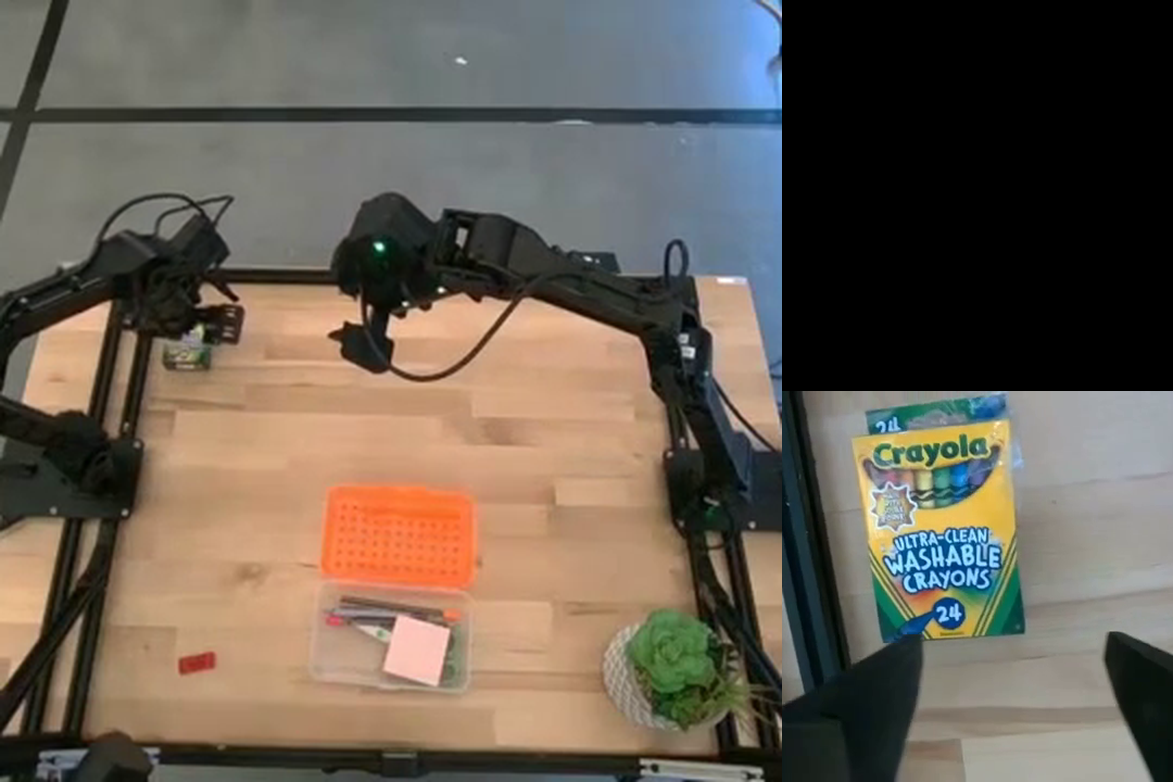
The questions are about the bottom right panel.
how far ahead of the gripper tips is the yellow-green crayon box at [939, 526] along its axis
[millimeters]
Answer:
66 mm
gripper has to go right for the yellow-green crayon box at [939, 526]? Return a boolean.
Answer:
False
